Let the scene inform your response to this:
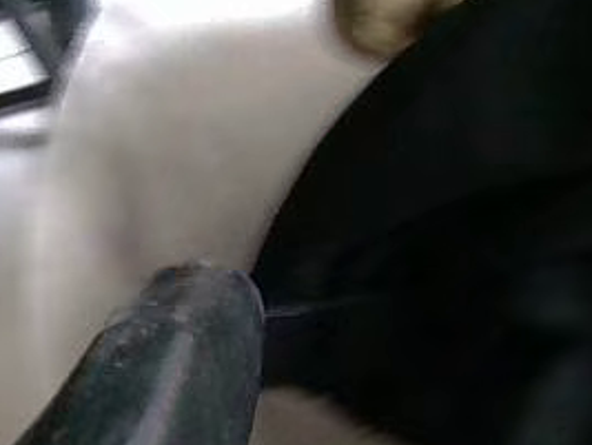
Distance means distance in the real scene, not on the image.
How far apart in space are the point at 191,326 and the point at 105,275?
0.743ft

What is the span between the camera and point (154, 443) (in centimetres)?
6.5

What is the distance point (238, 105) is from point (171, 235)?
56mm

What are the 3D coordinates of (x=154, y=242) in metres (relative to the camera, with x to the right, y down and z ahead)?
(-0.047, 0.007, 0.302)

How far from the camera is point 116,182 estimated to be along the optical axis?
31.8 cm

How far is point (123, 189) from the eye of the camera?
12.45 inches

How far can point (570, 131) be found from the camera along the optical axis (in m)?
0.173

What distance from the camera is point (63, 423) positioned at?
65 millimetres

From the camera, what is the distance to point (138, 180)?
317 millimetres

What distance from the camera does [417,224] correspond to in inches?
7.58

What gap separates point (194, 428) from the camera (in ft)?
0.231

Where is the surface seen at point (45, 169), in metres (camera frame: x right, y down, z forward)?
(-0.089, -0.018, 0.327)

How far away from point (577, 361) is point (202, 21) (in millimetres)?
229

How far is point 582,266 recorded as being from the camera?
0.169 m

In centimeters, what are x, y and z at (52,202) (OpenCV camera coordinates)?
(-8.5, -0.6, 31.9)
